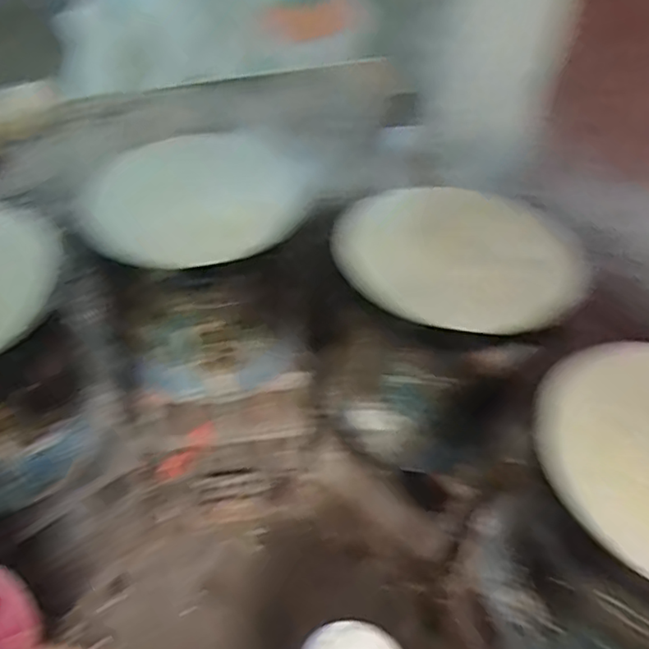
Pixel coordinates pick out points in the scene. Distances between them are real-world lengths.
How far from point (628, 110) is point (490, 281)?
52.8 cm

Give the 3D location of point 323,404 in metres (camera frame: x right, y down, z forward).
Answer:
(-0.003, 0.189, 1.445)

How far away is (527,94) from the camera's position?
4.469 ft

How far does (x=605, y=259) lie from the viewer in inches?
52.20

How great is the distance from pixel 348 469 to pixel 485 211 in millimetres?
756

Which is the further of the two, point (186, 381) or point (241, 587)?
point (241, 587)

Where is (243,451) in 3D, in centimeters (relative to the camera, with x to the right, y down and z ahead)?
(-21.5, 33.6, 161.8)

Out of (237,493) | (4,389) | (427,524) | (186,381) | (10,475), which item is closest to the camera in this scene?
(4,389)

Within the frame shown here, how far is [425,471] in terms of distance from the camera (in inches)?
48.95

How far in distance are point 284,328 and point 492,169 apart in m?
0.70

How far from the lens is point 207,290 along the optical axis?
108.4cm

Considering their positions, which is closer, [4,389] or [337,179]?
[4,389]

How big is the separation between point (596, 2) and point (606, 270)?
1.702 ft

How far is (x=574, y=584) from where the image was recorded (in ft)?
2.61

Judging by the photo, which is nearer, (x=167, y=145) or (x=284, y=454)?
(x=167, y=145)

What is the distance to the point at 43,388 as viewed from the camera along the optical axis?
995 millimetres

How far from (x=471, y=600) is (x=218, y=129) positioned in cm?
125.0

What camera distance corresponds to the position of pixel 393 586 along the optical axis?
147.1cm

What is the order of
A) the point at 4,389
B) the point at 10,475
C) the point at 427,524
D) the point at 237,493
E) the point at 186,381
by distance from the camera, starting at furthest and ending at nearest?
the point at 237,493
the point at 427,524
the point at 186,381
the point at 10,475
the point at 4,389

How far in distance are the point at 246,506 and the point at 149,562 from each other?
0.891 feet

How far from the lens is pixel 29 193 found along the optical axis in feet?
4.59

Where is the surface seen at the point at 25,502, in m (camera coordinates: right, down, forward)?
(-0.555, 0.330, 1.123)

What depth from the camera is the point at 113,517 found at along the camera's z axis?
5.136ft
